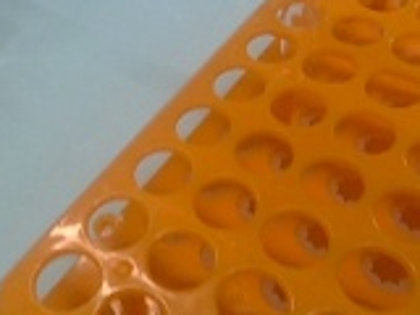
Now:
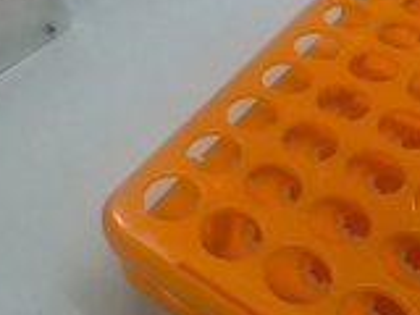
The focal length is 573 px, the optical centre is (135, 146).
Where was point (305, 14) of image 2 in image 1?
[228, 46]
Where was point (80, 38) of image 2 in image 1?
[4, 73]
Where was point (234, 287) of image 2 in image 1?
out of view
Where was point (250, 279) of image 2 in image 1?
out of view
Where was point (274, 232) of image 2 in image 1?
out of view
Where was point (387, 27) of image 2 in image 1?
[315, 57]
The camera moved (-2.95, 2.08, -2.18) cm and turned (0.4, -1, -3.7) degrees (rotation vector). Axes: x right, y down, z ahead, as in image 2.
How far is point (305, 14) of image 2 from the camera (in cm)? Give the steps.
In image 1: (228, 46)
Lens distortion: small
With the camera's turn undone = (228, 46) rotated by (-0.4, 1, 3.7) degrees = (244, 56)
Disparity in x = 244 - 305 = -61 px
Pixels from centre = 244 - 135 = 109 px
Depth = (focal length * move right - pixels from centre * move ahead) / disparity = (573 * (-2.95) - 109 * (-2.18)) / (-61) = (-1690.35 - (-237.62)) / (-61) = -1452.73 / (-61) = 23.8 cm
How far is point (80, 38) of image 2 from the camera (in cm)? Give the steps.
In image 1: (4, 73)
Lens distortion: small
With the camera's turn undone = (4, 73) rotated by (-0.4, 1, 3.7) degrees = (19, 69)
Disparity in x = 19 - 80 = -61 px
Pixels from centre = 19 - 135 = -116 px
Depth = (focal length * move right - pixels from centre * move ahead) / disparity = (573 * (-2.95) - (-116) * (-2.18)) / (-61) = (-1690.35 - 252.88) / (-61) = -1943.23 / (-61) = 31.9 cm
